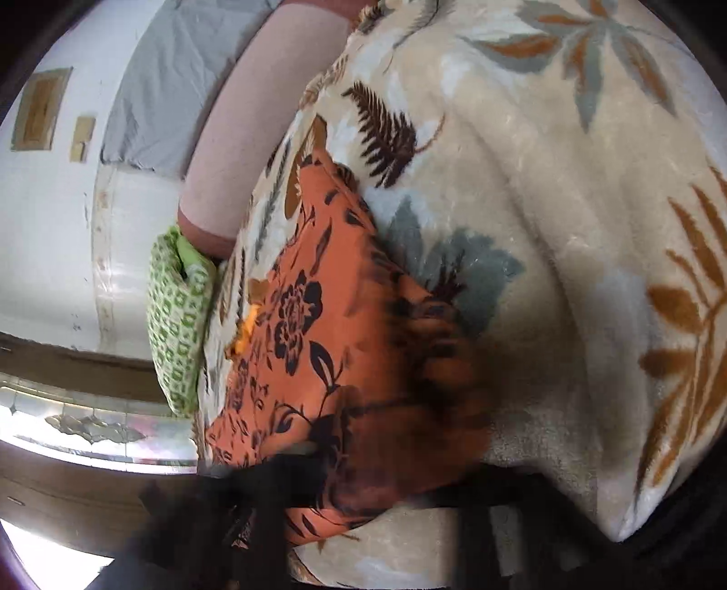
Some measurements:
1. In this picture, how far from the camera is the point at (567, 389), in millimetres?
about 66 mm
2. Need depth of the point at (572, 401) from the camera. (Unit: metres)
about 0.063 m
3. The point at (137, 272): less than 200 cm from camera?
yes
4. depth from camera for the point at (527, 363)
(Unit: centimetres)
about 7.9 cm
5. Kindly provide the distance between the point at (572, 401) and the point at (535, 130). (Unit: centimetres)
about 8.7 cm
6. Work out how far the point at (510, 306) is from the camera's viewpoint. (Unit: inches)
about 3.4 in
